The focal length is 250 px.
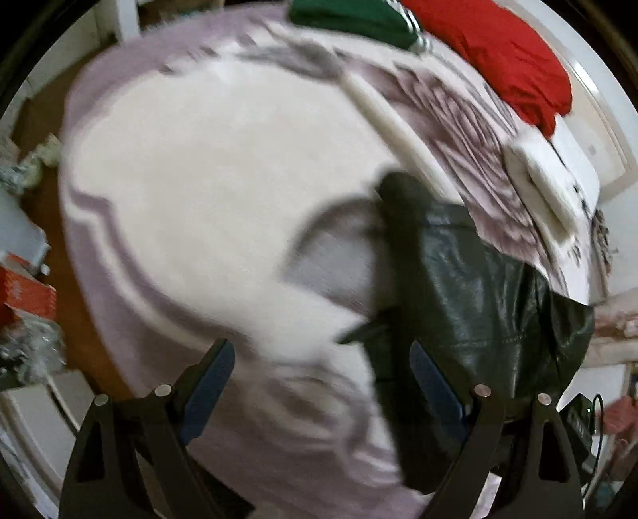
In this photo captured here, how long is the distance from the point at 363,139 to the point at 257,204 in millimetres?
137

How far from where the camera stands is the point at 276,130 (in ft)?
0.702

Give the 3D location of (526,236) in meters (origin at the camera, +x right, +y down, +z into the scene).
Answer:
(0.428, -0.072, 0.366)

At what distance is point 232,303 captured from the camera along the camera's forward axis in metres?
0.181

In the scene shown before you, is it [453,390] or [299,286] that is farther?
[299,286]

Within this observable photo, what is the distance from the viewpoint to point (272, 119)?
0.707 feet

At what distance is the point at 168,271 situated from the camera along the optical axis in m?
0.172

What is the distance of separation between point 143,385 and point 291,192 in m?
0.218

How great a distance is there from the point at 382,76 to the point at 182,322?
0.410m

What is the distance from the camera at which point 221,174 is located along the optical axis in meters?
0.196

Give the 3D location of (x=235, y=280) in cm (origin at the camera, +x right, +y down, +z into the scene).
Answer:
(-6.7, 0.8, 18.5)

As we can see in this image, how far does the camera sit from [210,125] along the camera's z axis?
7.90 inches

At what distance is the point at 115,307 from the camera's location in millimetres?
155

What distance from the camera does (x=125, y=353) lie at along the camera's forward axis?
0.151m

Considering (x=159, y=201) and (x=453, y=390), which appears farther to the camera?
(x=159, y=201)

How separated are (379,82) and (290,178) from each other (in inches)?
8.95

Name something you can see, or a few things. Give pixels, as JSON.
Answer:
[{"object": "green garment", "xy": [351, 17]}, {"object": "black leather jacket", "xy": [483, 303]}, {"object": "red garment", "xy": [502, 60]}]
